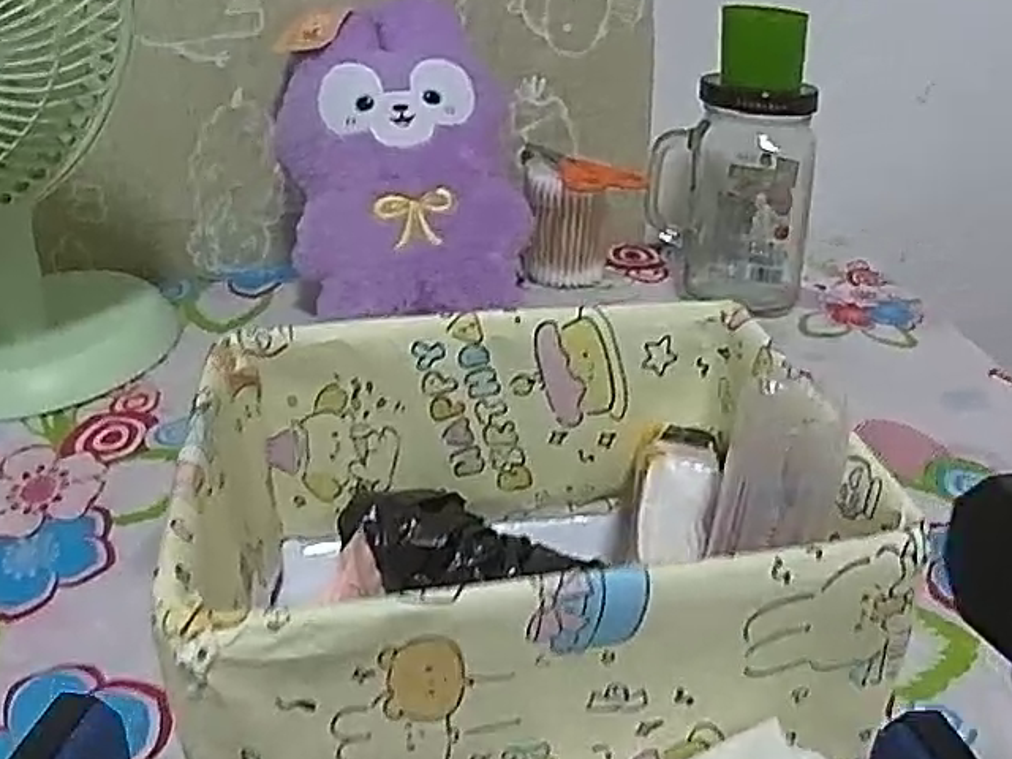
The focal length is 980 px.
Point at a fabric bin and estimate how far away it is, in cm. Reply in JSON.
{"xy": [399, 718], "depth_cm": 22.4}
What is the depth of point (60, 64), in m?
0.389
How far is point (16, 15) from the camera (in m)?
0.363
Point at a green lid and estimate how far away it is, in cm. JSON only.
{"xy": [759, 41], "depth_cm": 51.1}
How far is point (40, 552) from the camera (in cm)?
38.5
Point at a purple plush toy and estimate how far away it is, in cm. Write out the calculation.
Location: (389, 133)
Edge pixels: (293, 179), (510, 140)
Size in the image = √((510 − 293)² + (179 − 140)²) = 220 px
Actual size ≈ 12.9 cm
Distance = focal length × actual size ÷ size in the image = 980 × 12.9 ÷ 220 = 57.5 cm
